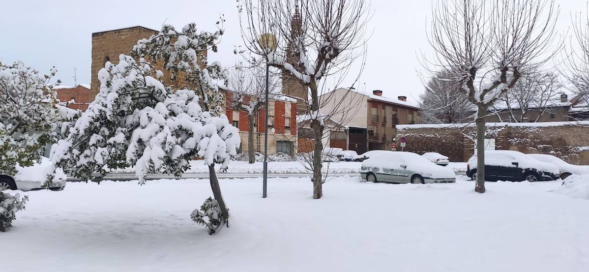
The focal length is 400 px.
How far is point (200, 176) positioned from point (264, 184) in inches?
315

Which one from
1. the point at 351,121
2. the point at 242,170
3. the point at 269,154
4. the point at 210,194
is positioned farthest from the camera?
the point at 351,121

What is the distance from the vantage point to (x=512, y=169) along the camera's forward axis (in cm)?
1654

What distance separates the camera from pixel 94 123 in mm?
5535

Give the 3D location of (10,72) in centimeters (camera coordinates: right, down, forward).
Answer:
(-439, -98, 604)

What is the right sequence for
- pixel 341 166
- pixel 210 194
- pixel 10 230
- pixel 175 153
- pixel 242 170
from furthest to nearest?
pixel 341 166 → pixel 242 170 → pixel 210 194 → pixel 10 230 → pixel 175 153

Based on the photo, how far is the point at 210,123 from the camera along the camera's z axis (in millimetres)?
5955

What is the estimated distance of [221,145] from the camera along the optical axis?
5547 mm

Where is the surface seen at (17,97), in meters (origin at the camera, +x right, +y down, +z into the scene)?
(-4.42, -0.61, 6.25)

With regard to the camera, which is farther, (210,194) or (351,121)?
(351,121)

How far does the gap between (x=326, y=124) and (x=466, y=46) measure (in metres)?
4.38

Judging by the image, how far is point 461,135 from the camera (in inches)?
1334

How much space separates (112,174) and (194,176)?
4055mm

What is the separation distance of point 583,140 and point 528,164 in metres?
16.6

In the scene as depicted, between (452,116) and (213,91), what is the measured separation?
37716mm

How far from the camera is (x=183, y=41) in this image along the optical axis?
6579mm

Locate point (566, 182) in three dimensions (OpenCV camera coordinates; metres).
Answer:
(8.01, 1.36, 12.02)

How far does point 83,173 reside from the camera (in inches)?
225

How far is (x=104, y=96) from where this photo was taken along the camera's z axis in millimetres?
5674

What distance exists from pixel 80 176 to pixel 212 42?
3062 mm

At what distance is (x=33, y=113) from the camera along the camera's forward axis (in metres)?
6.30

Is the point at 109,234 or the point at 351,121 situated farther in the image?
the point at 351,121

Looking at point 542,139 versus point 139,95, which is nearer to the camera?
point 139,95
